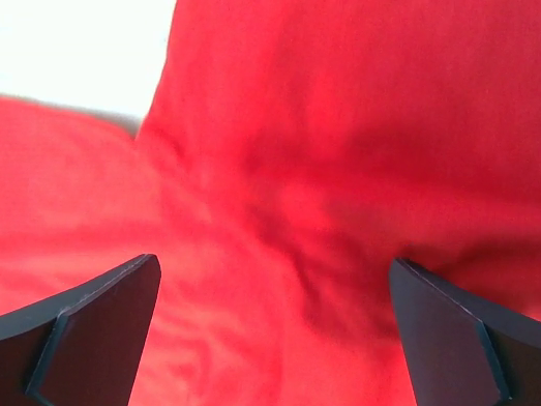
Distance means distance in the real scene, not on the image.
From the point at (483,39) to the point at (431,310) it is 0.082m.
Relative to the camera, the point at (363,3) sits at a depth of 0.132m.
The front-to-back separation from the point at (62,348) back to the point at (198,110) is 0.087m.
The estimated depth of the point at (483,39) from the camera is 0.121m.
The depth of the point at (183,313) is 0.214m.
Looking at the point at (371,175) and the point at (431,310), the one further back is the point at (371,175).
